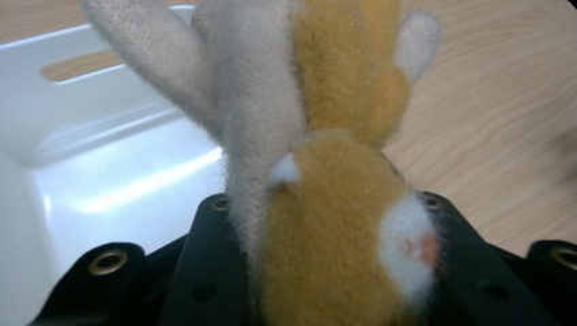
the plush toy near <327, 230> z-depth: 6.0 cm
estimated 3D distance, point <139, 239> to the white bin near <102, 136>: 11.2 cm
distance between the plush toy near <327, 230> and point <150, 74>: 6.7 cm
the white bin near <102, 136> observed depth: 28.9 cm
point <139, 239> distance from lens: 25.7 cm
